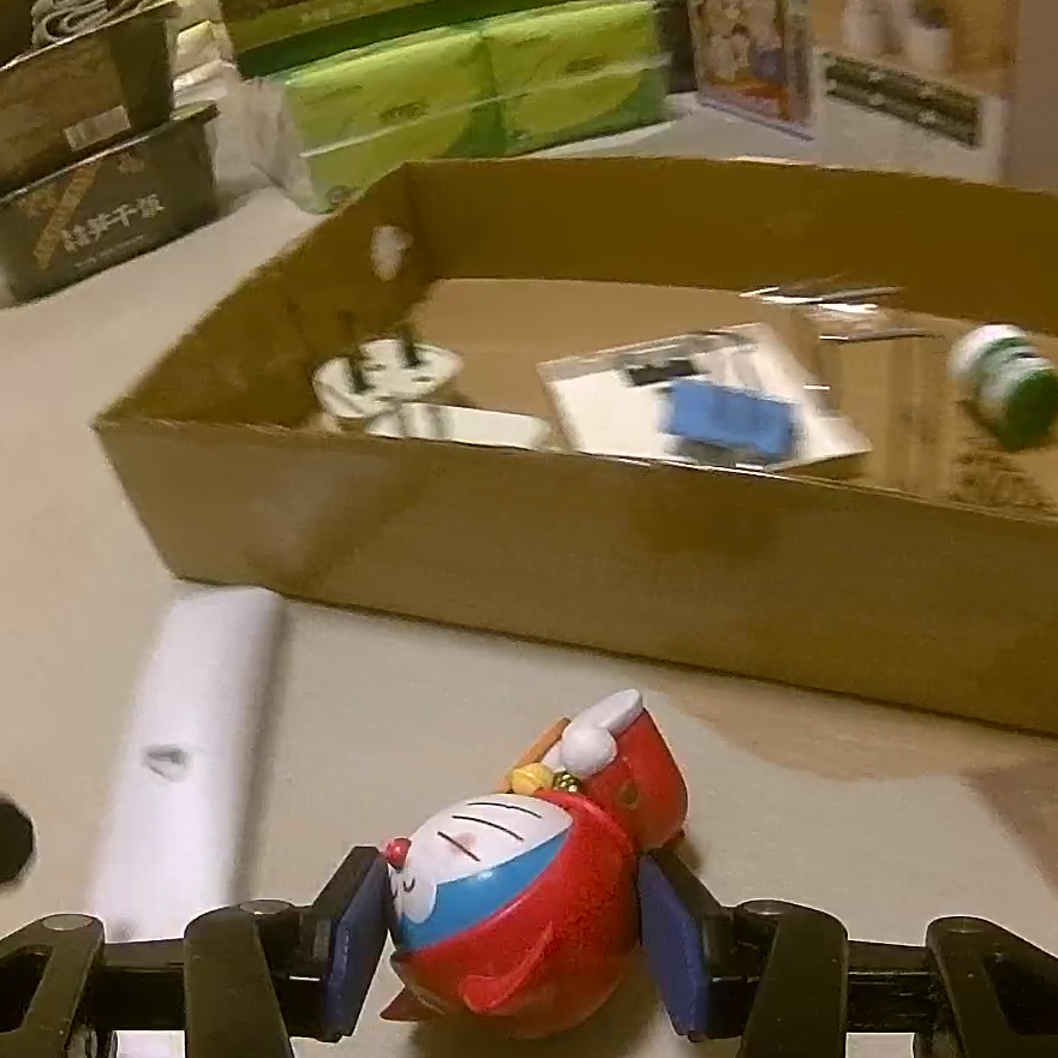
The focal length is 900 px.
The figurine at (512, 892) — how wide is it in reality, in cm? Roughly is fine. 4
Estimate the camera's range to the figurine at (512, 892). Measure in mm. 119
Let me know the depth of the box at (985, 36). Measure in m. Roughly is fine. 0.26
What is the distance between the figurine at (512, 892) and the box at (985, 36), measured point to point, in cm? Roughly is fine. 37
